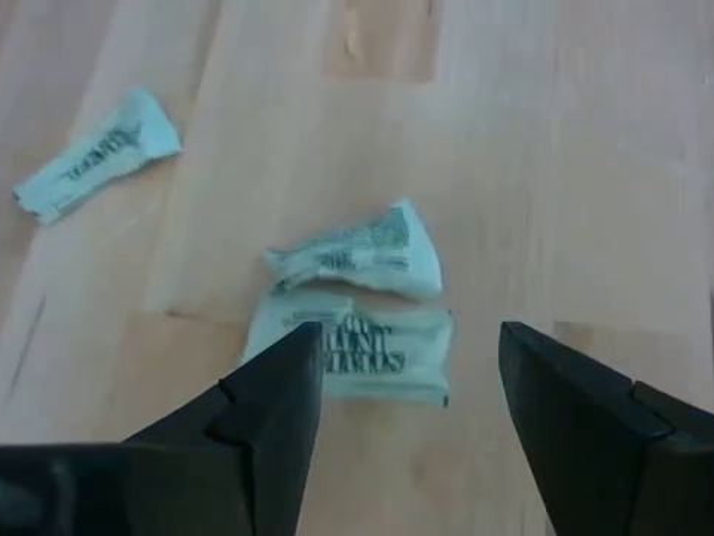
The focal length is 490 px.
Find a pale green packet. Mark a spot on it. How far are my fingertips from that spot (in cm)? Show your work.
Where the fingertips would meet: at (423, 347), depth ≈ 10.9 cm
Pale green packet: at (133, 140), depth ≈ 17.0 cm
Ahead = object depth − fingertip depth = 17.0 − 10.9 = 6.1 cm
Right of the fingertips ≈ -9.6 cm
Down from the fingertips ≈ -6.2 cm
Straight-line distance = √(ahead² + right² + down²) = √(6.1² + (-9.6)² + (-6.2)²) = 13.0 cm
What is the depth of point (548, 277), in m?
0.146
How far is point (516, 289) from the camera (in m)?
0.146
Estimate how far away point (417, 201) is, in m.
0.158
